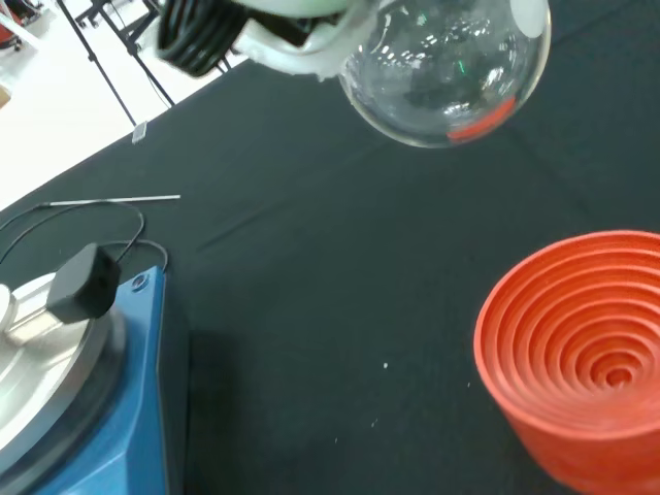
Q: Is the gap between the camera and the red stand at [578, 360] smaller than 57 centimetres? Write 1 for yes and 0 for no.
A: 1
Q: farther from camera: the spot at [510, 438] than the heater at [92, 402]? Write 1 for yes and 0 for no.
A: 0
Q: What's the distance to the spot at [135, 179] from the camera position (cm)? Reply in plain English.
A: The distance from the camera to the spot at [135, 179] is 69.6 centimetres.
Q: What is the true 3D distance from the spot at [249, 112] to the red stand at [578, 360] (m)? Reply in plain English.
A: The real-world distance between the spot at [249, 112] and the red stand at [578, 360] is approximately 0.489 metres.
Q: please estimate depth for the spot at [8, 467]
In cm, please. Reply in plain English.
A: The estimated depth of the spot at [8, 467] from the camera is 30.1 centimetres.
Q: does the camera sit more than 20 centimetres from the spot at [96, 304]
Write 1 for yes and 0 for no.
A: 1
